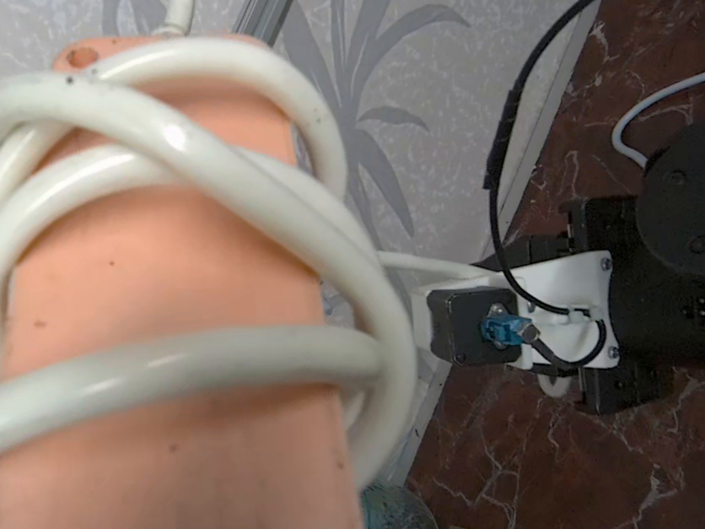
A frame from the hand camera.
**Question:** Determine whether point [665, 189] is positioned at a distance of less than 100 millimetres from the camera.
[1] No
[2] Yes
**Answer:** [1]

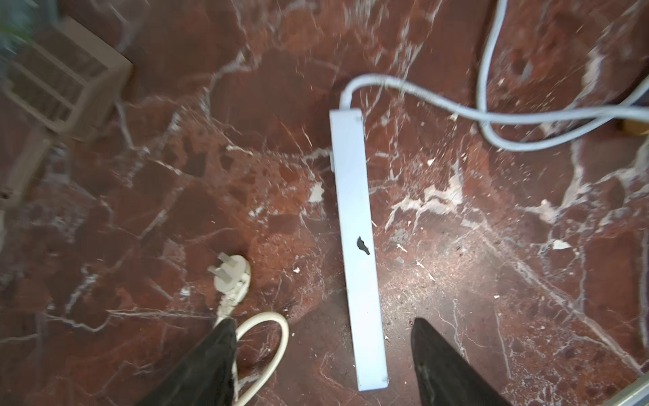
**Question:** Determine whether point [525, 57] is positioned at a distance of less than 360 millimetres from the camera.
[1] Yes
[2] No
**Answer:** [1]

